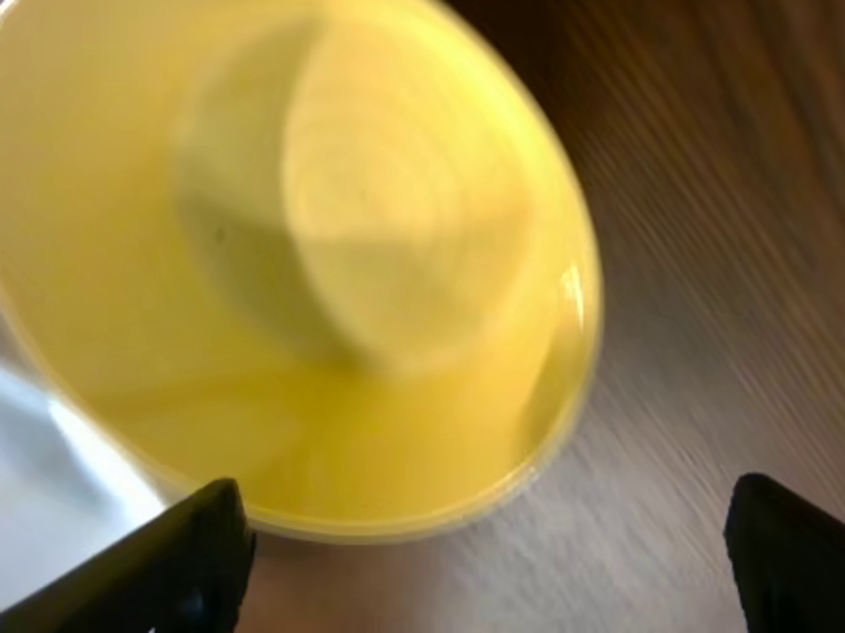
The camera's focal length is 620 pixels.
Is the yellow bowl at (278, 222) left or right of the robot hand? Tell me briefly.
The yellow bowl at (278, 222) lies to the gripper's left.
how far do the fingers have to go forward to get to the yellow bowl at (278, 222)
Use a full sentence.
Moving straight along its axis, the tool tip reaches the level of the yellow bowl at (278, 222) after 7.9 centimetres.
